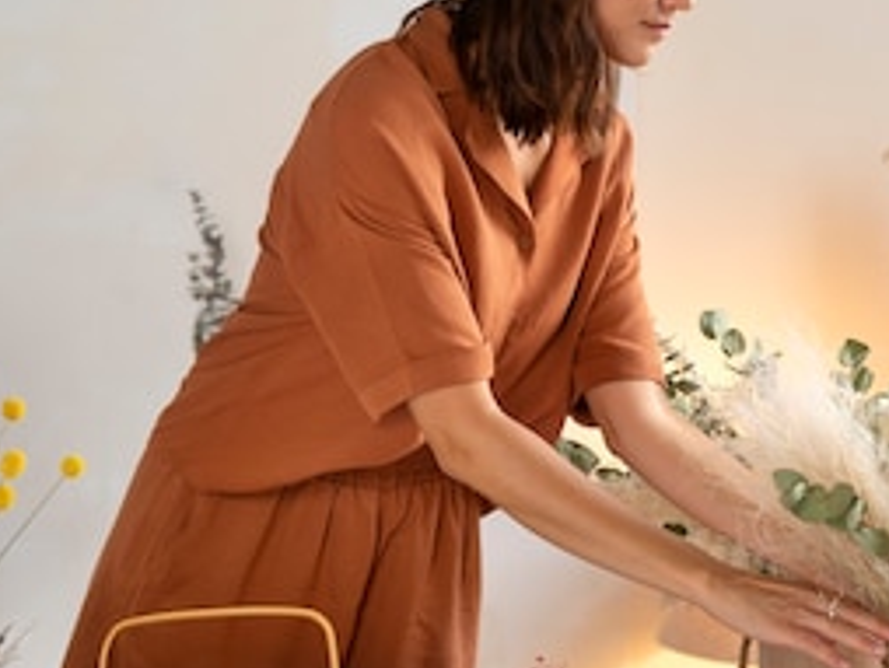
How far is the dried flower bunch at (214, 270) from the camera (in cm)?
398.4
